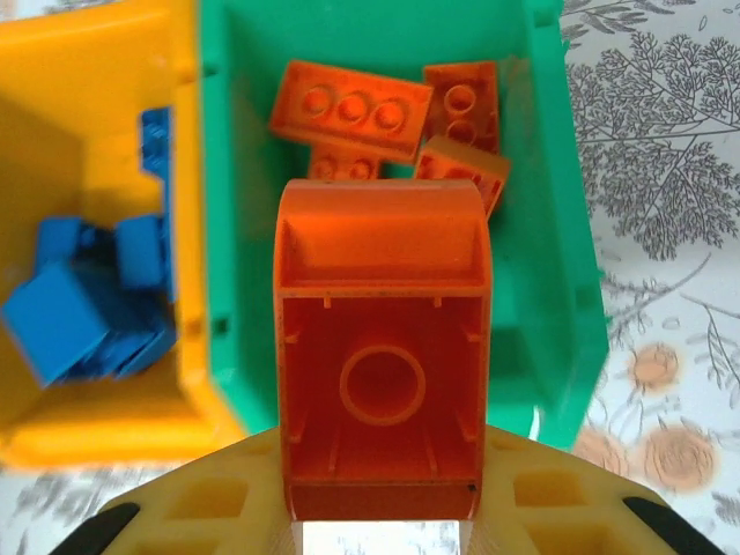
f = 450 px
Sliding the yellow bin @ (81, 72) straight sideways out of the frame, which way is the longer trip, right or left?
right

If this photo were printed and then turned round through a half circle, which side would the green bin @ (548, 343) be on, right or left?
left

